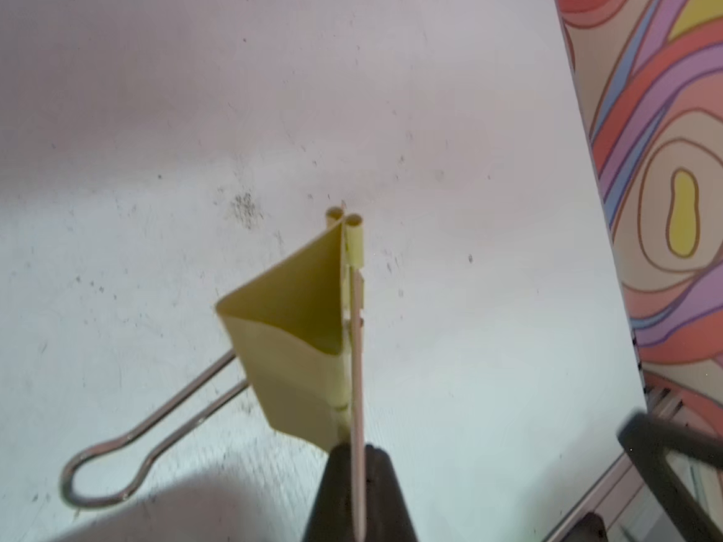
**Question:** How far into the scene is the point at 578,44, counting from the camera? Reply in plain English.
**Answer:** Around 49.4 centimeters.

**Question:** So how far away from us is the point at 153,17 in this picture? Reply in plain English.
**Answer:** The camera is 23.1 centimeters from the point at 153,17.

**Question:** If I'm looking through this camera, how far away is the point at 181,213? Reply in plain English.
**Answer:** That's 23.9 centimeters.

